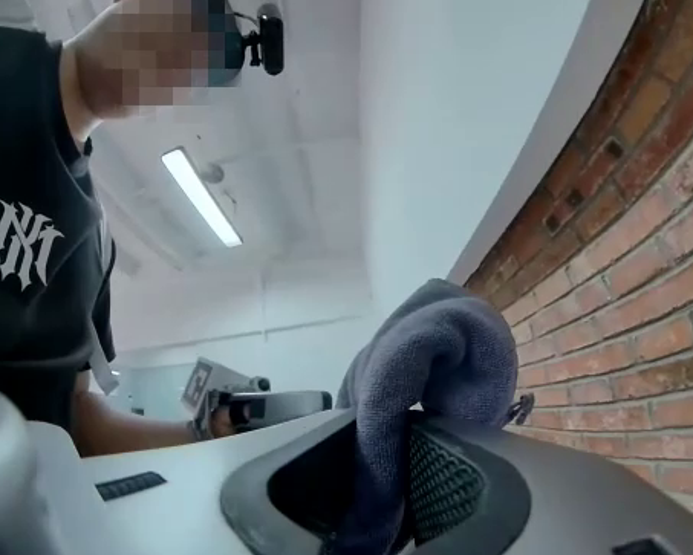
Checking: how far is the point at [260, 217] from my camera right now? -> Its depth is about 2.644 meters.
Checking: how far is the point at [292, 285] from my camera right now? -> Its depth is about 3.078 meters.
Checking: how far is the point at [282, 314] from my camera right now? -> Its depth is about 2.894 meters.
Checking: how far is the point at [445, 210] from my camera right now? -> Its depth is about 0.597 meters.
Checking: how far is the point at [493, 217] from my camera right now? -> Its depth is about 0.430 meters.
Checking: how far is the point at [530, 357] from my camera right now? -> Its depth is about 0.469 meters.
